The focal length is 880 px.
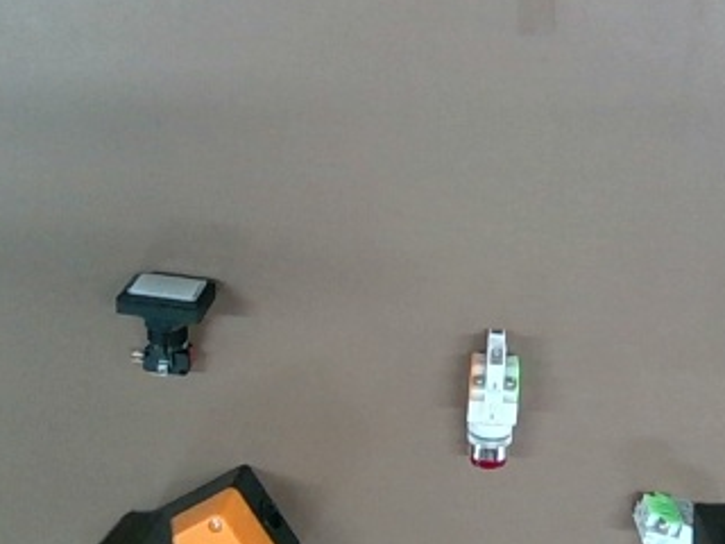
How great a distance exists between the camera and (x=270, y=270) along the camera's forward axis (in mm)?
565

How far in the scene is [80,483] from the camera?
62.3 centimetres

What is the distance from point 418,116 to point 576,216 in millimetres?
115

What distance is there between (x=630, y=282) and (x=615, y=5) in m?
0.17

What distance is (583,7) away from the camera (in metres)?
0.49

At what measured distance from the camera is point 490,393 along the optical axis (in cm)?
53.2

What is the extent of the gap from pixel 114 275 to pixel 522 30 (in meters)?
0.29

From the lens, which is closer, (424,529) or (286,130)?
(286,130)

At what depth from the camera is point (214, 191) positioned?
21.86 inches

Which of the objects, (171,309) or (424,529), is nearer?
(171,309)

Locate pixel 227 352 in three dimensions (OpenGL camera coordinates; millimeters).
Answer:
(-83, -50, -584)

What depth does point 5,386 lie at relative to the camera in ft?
2.00

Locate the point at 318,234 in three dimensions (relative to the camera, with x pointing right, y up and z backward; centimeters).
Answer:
(-2.6, 2.4, -55.4)

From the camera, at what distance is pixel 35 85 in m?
0.55

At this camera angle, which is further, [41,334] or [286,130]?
[41,334]

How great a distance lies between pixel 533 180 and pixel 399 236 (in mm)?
90

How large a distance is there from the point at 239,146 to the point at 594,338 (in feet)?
0.83

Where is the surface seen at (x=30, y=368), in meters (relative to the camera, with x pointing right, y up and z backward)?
(-0.209, -0.060, -0.604)

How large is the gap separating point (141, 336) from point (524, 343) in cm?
24.3

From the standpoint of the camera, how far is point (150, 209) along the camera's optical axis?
56.4 centimetres

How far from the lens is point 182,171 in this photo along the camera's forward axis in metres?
0.55
